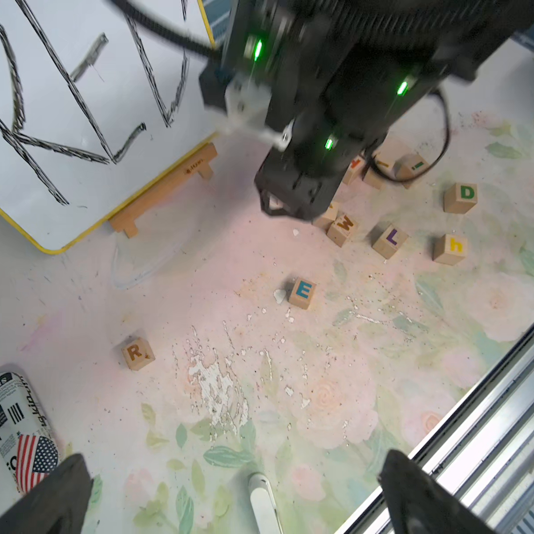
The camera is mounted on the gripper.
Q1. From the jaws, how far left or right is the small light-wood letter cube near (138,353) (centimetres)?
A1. left by 12.7 cm

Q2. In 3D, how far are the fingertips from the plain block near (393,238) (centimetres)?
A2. 40.6 cm

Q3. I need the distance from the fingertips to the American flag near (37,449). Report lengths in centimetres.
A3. 39.5 cm

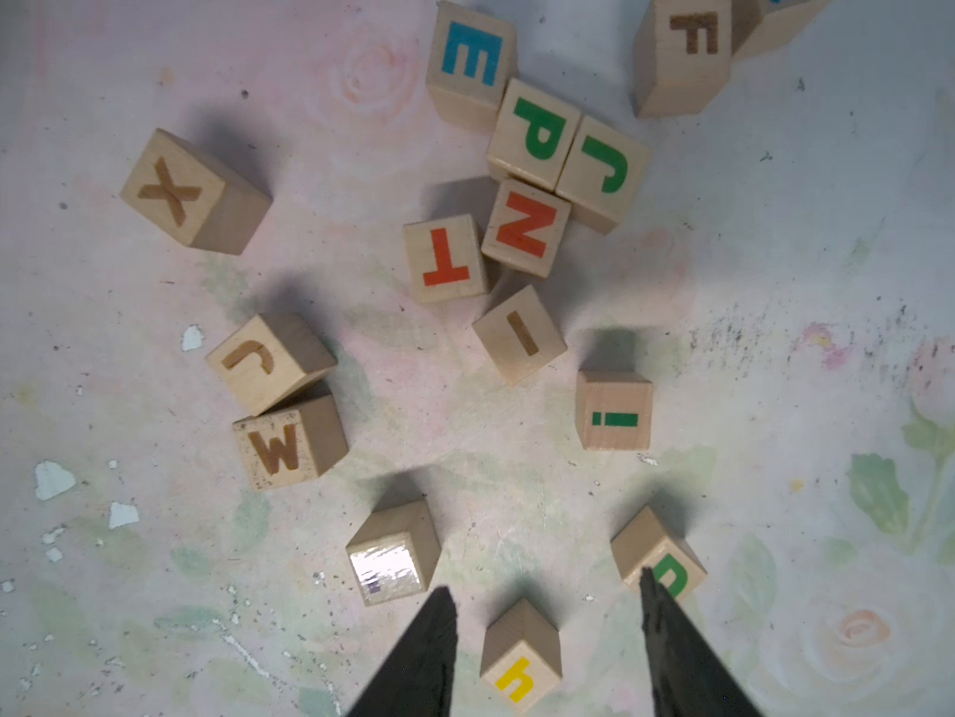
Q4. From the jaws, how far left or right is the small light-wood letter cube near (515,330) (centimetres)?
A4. left by 1.0 cm

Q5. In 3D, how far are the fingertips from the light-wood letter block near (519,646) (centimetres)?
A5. 12.0 cm

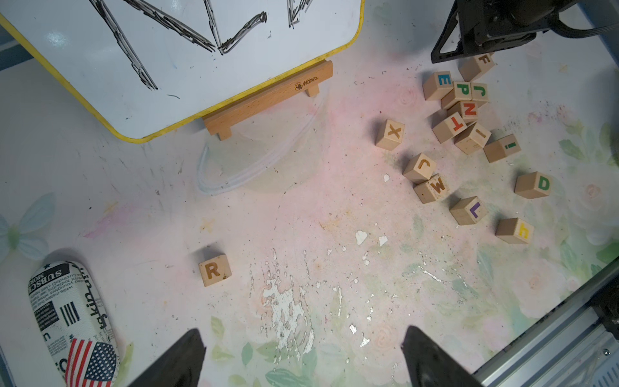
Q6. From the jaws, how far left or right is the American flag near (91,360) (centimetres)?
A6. left by 24.7 cm

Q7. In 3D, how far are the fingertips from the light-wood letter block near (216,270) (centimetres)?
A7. 21.7 cm

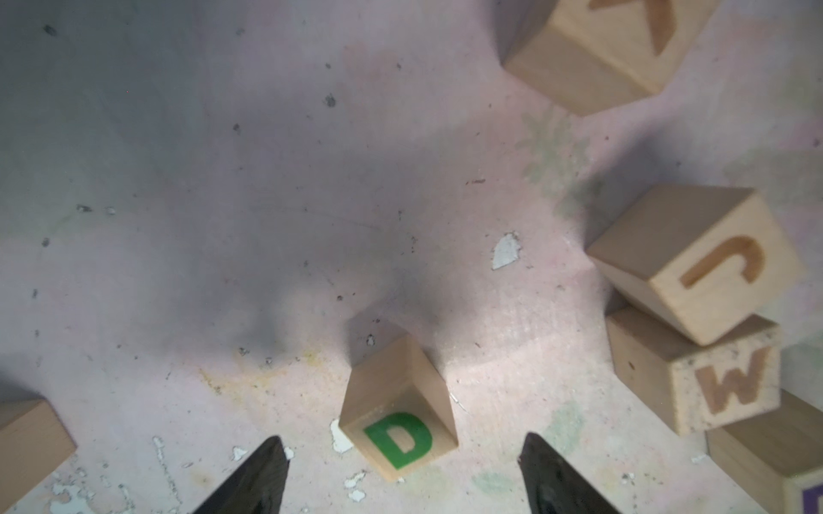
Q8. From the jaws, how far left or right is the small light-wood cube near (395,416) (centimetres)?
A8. left by 0.2 cm

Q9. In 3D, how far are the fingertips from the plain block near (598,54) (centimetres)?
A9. 10.7 cm

